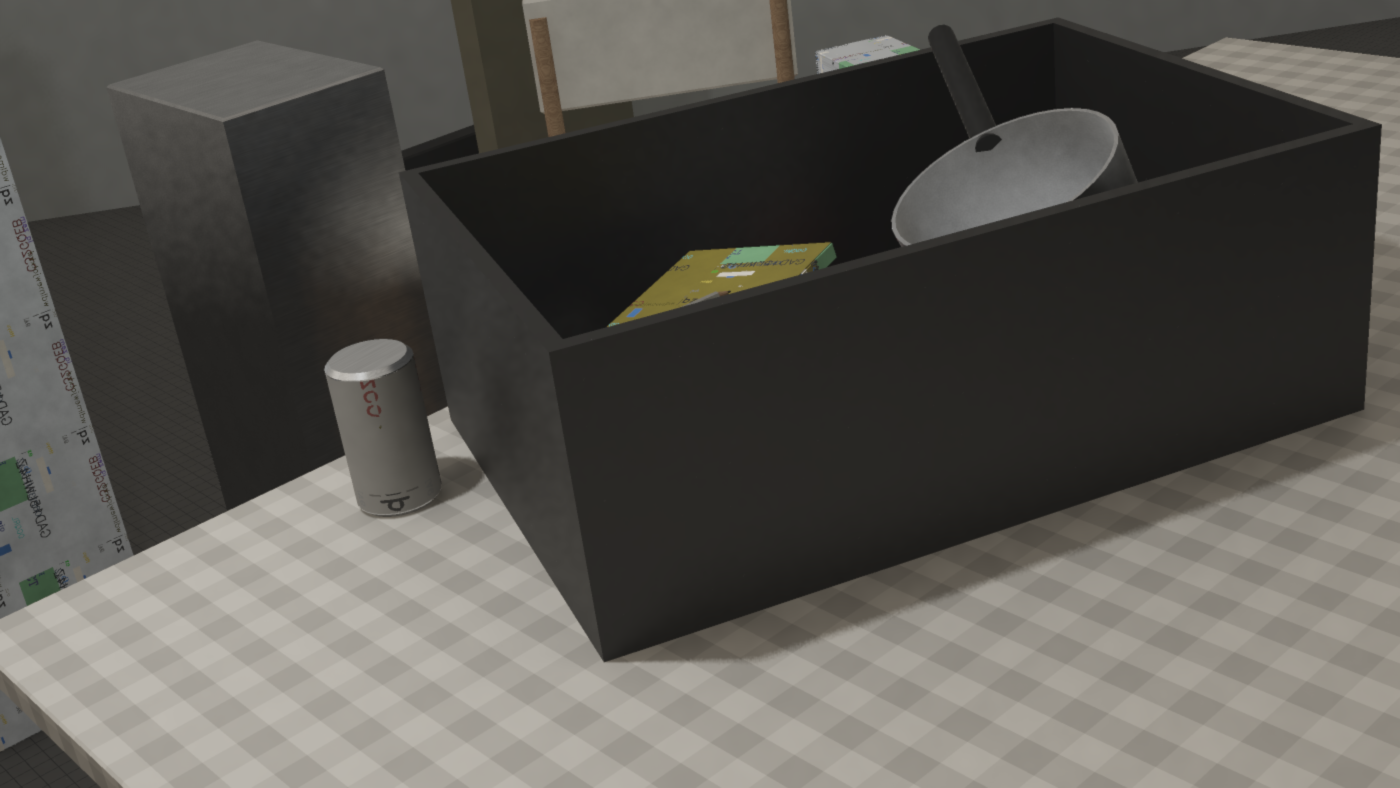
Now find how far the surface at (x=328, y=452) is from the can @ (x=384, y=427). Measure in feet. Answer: 4.6
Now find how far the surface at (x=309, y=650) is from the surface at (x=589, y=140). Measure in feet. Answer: 1.5
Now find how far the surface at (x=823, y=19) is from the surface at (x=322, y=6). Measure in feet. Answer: 4.5
